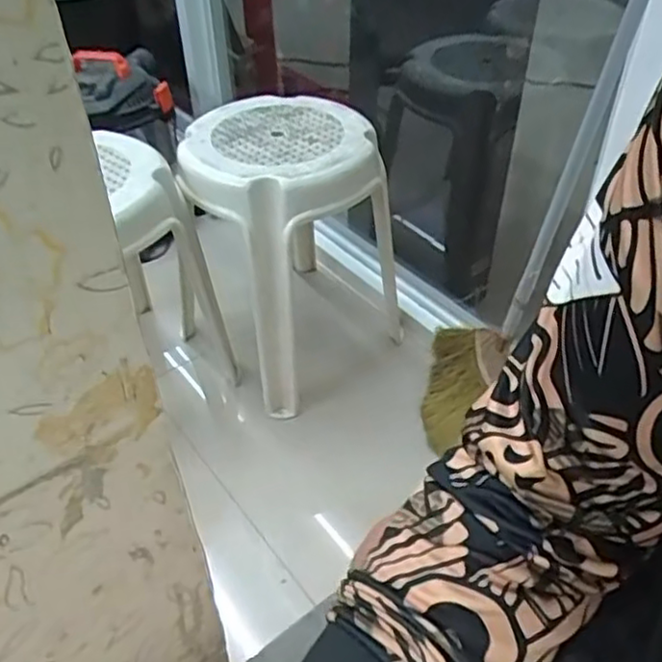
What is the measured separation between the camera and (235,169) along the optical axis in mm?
1026

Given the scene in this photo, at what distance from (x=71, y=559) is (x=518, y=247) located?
1.39 metres

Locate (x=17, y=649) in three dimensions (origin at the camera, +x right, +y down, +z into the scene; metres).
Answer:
(-0.129, 0.131, 0.279)

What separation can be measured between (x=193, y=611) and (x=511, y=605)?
0.520 ft

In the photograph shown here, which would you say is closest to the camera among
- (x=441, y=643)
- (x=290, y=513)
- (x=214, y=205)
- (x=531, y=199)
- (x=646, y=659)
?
(x=441, y=643)

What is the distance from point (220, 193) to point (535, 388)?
78.7 centimetres

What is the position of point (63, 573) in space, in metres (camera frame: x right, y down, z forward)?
(-0.107, 0.097, 0.271)

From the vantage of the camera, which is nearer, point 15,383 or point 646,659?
point 15,383

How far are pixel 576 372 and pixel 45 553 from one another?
237 mm

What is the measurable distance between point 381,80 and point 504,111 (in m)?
0.52

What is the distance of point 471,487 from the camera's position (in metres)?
0.35

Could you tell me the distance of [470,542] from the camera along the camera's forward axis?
0.33m

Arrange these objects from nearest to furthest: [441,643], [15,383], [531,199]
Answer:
[15,383] → [441,643] → [531,199]

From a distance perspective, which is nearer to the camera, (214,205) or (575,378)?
(575,378)

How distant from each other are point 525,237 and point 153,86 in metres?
0.93

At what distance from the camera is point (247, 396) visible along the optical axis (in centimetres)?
126.3

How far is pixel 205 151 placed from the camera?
1.08 metres

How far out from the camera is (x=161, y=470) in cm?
27.3

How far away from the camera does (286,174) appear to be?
101.2 centimetres

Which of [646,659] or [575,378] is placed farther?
[646,659]

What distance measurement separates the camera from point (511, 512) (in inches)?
13.31

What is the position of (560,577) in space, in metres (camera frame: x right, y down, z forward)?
(0.111, 0.119, 0.327)

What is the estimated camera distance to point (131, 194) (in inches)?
39.45
